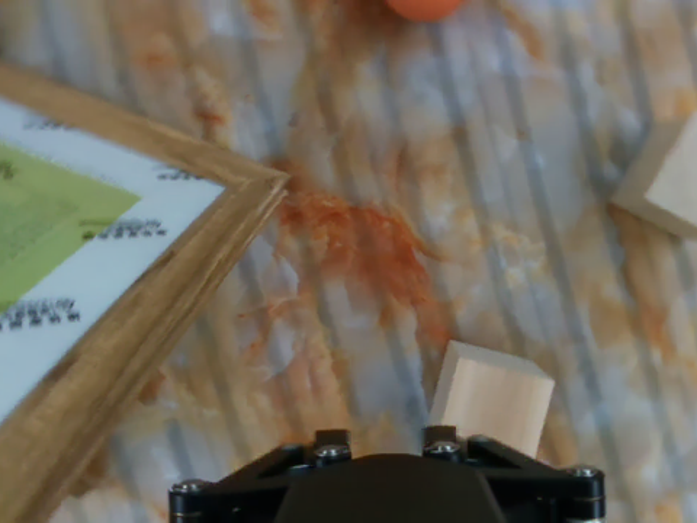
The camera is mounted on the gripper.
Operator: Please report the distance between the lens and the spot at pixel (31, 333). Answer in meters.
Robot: 0.263 meters
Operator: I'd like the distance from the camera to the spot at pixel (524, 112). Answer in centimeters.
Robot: 42.2 centimeters
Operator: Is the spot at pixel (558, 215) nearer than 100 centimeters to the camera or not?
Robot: yep
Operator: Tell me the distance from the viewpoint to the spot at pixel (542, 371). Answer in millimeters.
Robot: 398 millimeters
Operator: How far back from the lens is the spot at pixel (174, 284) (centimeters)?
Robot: 30.2 centimeters
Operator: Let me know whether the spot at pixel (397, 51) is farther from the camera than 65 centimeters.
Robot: nope
